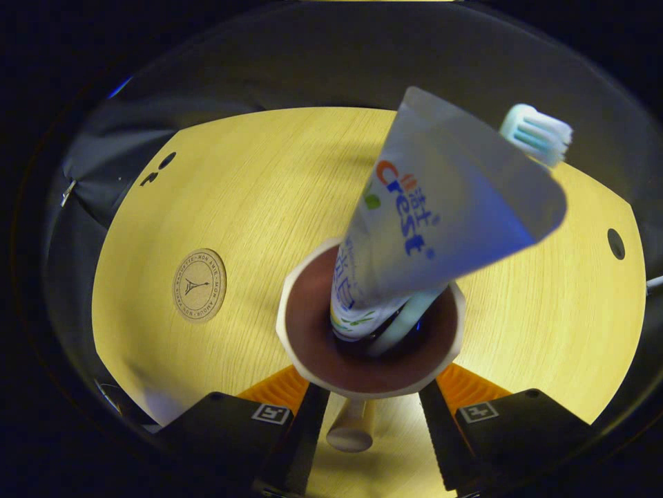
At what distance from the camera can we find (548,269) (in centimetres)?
14.7

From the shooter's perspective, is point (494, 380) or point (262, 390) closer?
point (262, 390)

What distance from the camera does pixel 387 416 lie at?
14.1cm

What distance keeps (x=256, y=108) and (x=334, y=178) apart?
276mm

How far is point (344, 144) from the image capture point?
0.253 meters

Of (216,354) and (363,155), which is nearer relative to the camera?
(216,354)

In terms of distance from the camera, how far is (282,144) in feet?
0.907

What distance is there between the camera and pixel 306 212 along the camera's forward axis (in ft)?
0.745

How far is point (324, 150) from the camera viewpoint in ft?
0.836

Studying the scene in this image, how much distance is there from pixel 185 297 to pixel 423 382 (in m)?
0.272

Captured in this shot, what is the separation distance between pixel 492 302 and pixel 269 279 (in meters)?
0.213

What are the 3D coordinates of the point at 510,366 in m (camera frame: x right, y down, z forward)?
(0.160, 0.126, 0.128)

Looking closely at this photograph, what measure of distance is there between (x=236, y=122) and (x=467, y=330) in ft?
1.666

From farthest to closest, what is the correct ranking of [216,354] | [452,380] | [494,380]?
[216,354] > [494,380] > [452,380]

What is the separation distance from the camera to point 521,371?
0.397 feet

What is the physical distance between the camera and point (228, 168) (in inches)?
11.26

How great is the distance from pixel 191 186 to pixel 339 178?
250 millimetres

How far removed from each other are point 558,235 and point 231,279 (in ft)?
1.233

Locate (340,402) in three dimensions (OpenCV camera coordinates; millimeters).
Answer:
(0, 156, 156)

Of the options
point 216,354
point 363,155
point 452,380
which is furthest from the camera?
point 363,155

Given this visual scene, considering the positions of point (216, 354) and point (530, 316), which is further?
point (216, 354)

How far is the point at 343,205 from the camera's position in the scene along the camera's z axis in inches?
8.69

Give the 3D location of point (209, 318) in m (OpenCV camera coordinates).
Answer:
(-0.141, 0.085, 0.213)
